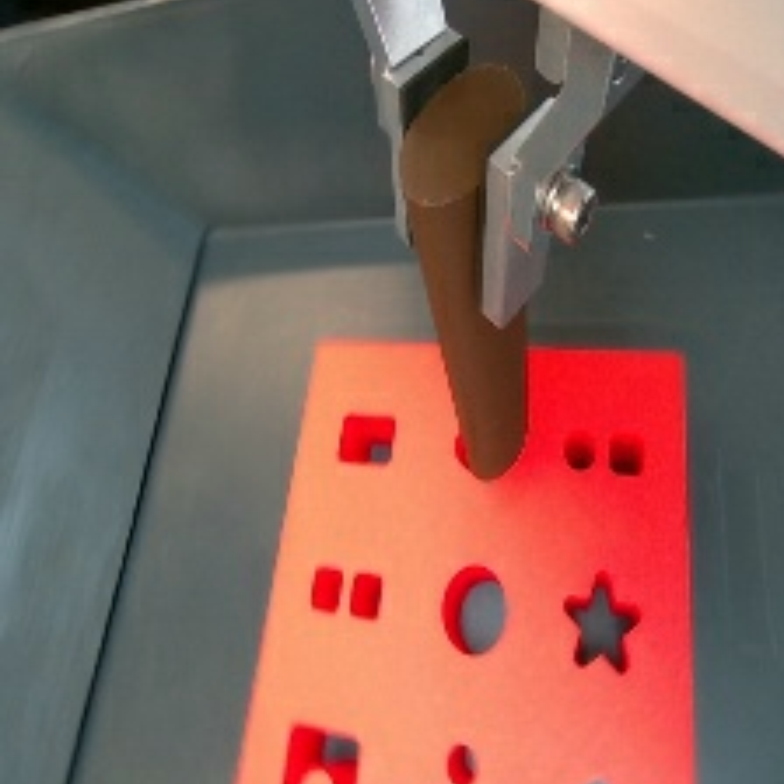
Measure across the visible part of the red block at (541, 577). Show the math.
Actual size: about 22.9 cm
Edge pixels: (274, 577), (687, 577)
Size in pixels = 687 - 274 = 413 px
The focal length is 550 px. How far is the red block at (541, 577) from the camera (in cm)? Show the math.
Depth = focal length * actual size / size in pixels = 550 * 22.9 / 413 = 30.5 cm
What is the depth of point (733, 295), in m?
0.36
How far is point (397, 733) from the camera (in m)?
0.28
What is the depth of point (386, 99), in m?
0.13
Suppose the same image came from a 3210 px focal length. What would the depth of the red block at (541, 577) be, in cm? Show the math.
Depth = focal length * actual size / size in pixels = 3210 * 22.9 / 413 = 178.0 cm
